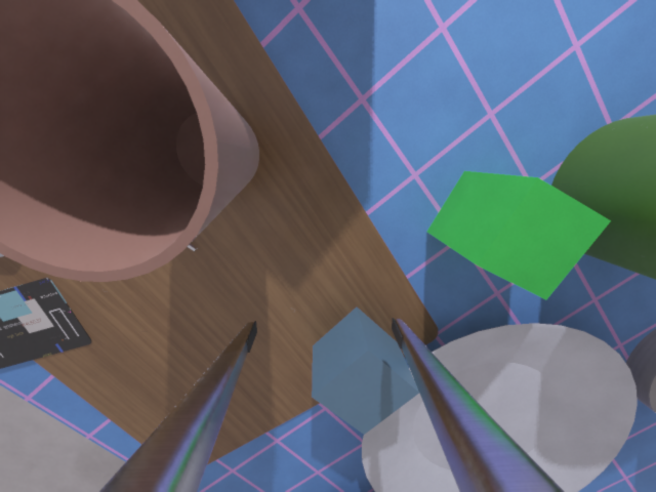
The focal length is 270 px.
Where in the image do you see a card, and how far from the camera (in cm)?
[37, 323], 18.6 cm

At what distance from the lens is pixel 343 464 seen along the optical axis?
0.807ft

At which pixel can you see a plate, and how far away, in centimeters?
(528, 396), 22.1 centimeters

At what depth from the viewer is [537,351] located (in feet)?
0.65

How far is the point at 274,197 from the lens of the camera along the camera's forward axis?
16.7 cm

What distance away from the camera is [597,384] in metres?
0.21

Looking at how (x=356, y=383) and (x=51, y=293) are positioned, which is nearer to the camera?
(x=356, y=383)

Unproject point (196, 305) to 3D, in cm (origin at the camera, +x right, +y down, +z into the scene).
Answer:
(-9.1, 4.2, 18.8)

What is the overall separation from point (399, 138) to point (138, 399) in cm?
26.8

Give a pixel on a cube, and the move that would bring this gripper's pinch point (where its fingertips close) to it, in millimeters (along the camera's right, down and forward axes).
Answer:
(361, 372), offset (21, 35, 25)

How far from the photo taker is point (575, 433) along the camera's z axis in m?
0.23

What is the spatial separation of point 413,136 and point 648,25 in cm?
13.7

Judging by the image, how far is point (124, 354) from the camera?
0.20 m

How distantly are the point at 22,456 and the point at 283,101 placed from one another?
1.84 m

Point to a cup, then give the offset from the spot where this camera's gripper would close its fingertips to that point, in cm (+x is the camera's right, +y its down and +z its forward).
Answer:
(109, 140), offset (-8.6, -8.0, -2.1)

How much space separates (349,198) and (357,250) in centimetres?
3.5

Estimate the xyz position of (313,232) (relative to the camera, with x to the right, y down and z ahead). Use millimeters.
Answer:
(-10, -9, 175)

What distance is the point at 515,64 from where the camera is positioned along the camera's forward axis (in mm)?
151

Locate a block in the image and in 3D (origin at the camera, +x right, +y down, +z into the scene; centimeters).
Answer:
(517, 229), at (8.3, -0.7, 11.9)

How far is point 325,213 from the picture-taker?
171 millimetres

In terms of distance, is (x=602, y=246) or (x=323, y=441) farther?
(x=323, y=441)

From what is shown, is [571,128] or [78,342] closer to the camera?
[571,128]
